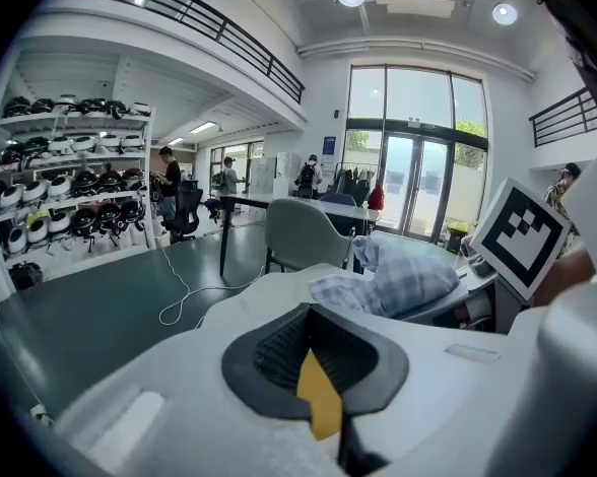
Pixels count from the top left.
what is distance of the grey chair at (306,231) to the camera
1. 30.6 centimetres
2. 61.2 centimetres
2.
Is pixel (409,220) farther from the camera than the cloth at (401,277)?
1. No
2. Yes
2.
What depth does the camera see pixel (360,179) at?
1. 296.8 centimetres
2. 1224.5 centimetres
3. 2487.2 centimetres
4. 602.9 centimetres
1.
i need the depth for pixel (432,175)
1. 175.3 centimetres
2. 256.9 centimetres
2.
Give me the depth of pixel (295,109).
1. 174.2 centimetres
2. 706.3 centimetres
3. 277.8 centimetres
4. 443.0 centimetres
3.
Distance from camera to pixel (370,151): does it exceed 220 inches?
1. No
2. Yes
1.
